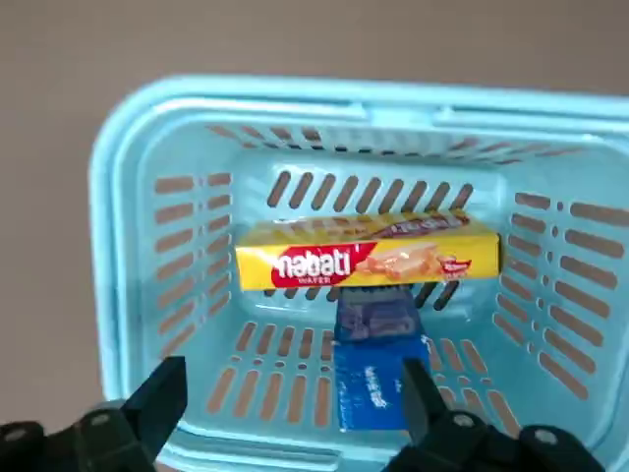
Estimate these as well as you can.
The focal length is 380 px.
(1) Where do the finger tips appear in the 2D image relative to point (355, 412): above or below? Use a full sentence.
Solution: In the 2D image, the finger tips are above point (355, 412).
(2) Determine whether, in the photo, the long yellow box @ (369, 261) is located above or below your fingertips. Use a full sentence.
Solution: In the photo, the long yellow box @ (369, 261) is above the fingertips.
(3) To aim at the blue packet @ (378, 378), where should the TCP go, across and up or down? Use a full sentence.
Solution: Before approaching the blue packet @ (378, 378), the arm must first move 4.3 cm to the right and 3.5 cm down.
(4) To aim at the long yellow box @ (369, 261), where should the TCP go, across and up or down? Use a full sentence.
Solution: Before approaching the long yellow box @ (369, 261), the arm must first move 4.6 cm to the right and 1.9 cm up.
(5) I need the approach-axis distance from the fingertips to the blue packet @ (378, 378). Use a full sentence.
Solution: Projected onto the approach axis, the distance from the fingertips to the blue packet @ (378, 378) comes to 5.9 cm.
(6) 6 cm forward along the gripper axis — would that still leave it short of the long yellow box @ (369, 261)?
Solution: yes
